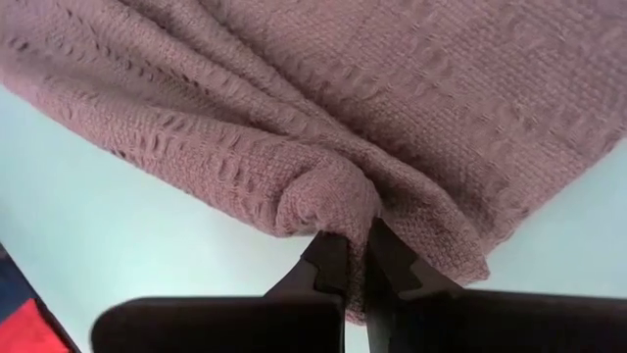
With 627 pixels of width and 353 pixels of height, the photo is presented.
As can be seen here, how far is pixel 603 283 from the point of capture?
0.12 meters

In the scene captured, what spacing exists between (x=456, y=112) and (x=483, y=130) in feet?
0.04

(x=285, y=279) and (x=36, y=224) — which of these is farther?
(x=36, y=224)

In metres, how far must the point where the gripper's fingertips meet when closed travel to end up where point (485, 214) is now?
0.06

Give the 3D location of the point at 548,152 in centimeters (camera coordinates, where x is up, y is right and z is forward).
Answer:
(0.9, 8.1, 10.9)

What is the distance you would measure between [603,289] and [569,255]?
0.69 inches

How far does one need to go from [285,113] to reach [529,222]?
10.8cm

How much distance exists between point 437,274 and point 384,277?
1.1 cm

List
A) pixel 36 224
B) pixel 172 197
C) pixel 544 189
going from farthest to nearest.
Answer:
pixel 36 224, pixel 172 197, pixel 544 189

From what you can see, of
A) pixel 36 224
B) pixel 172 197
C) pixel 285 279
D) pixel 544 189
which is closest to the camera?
pixel 285 279

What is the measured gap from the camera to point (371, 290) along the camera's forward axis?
0.08m

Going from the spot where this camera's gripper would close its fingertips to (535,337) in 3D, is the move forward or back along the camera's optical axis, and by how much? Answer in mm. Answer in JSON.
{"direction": "back", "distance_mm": 75}

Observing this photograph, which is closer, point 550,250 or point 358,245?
point 358,245

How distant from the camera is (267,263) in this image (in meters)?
0.19

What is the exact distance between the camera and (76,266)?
0.946ft

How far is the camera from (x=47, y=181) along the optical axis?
0.27m

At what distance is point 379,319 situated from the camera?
2.77 inches

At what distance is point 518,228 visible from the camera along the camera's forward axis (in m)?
0.13

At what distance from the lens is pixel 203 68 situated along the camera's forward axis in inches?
5.57

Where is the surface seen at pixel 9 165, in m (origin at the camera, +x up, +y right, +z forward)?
(0.012, -0.274, 0.281)

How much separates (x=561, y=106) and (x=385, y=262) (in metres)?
0.09

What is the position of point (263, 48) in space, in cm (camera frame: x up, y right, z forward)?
(5.8, -2.3, 14.2)

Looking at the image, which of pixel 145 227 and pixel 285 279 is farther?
pixel 145 227

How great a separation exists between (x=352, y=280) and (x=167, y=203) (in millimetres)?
166

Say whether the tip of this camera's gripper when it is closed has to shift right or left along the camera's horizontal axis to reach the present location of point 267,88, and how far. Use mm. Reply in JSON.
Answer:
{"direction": "left", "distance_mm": 31}

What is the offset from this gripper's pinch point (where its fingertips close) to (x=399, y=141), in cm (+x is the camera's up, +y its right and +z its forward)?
(3.3, 2.3, 1.8)

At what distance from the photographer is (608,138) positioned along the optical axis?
103 millimetres
